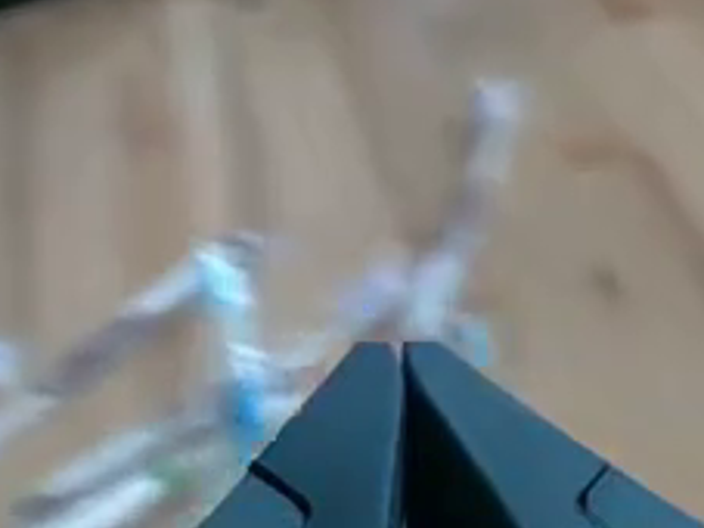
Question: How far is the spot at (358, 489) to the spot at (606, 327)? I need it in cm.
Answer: approx. 36.3 cm

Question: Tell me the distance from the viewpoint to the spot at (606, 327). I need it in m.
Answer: approx. 0.420 m

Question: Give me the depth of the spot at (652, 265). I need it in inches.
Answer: approx. 17.2 in

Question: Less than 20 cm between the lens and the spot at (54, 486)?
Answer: no

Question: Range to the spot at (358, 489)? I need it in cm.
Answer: approx. 7.3 cm

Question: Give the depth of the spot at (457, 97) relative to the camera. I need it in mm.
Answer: approx. 533 mm

